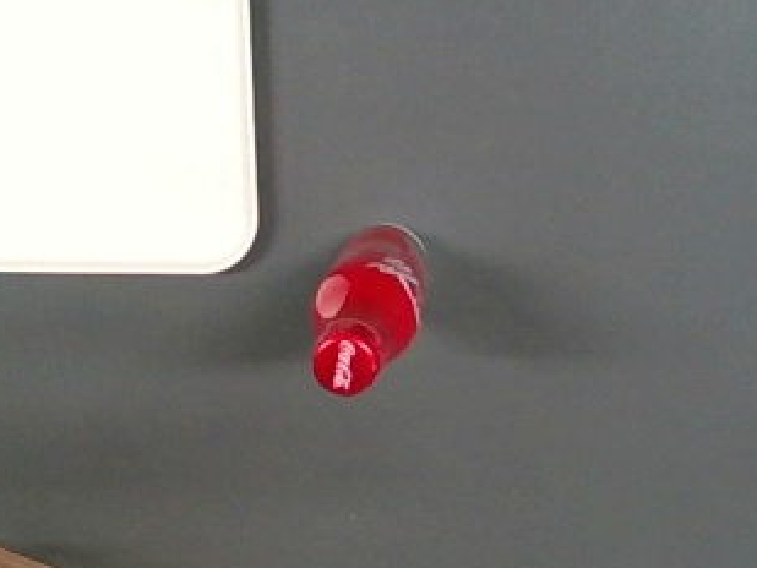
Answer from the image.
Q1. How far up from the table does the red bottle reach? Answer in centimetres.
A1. 18.3 cm

